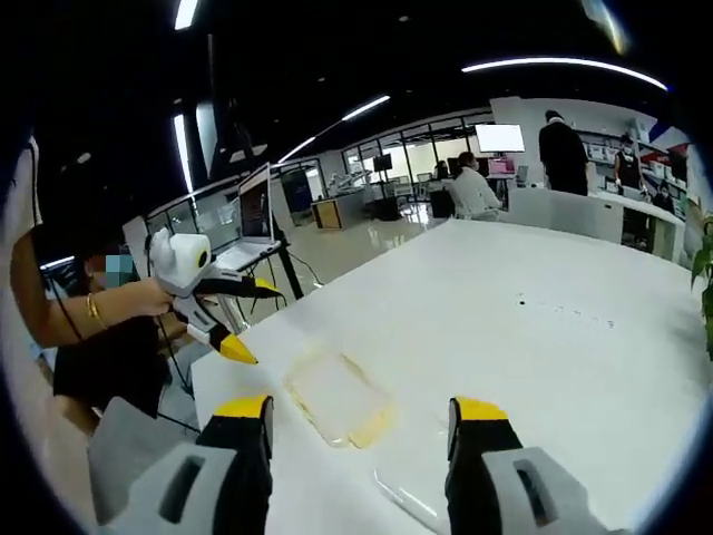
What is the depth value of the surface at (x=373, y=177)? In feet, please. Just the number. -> 16.1
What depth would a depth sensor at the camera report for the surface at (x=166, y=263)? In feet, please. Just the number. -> 0.7
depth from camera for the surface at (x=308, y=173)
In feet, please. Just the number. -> 16.6
